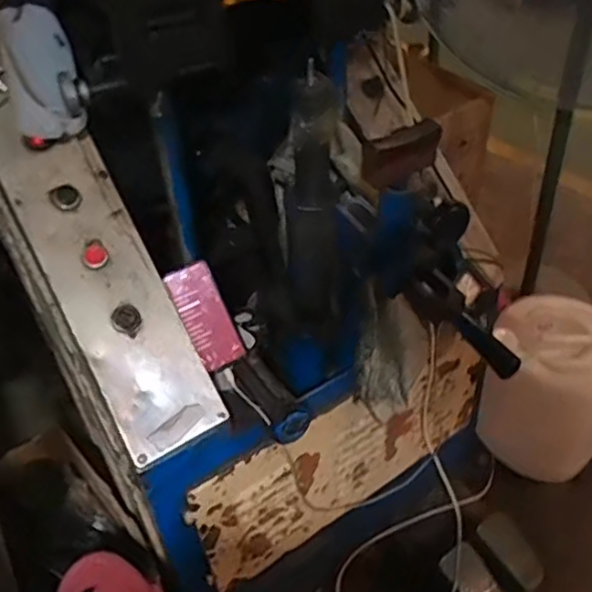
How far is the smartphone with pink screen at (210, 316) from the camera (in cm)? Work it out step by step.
Opposite edges: (183, 267), (228, 365)
Real size ≈ 15.5 cm
Size in the image = sqrt((228 - 183)^2 + (365 - 267)^2) = 108 px
Focal length ≈ 630 px
Depth = focal length * real size / size in the image = 630 * 15.5 / 108 = 90.4 cm
